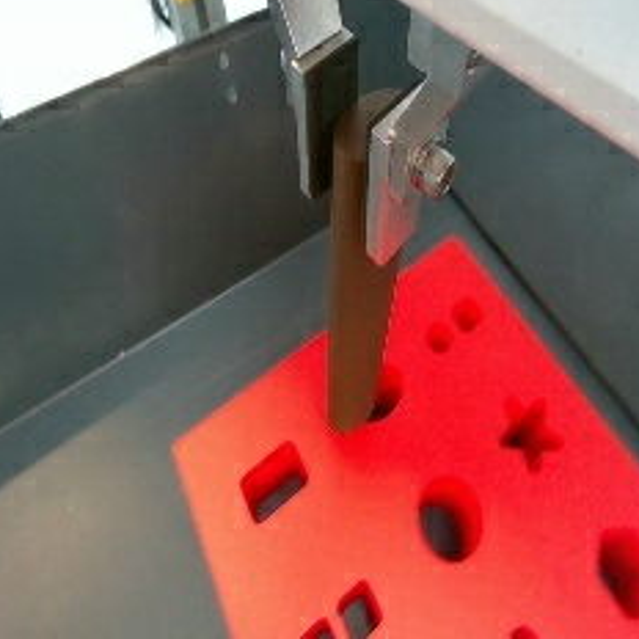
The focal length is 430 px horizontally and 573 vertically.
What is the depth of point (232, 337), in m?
0.35
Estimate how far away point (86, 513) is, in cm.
29.0
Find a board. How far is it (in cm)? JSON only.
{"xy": [541, 527], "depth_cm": 23.6}
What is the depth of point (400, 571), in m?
0.23
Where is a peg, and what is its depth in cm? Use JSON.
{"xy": [356, 296], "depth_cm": 17.7}
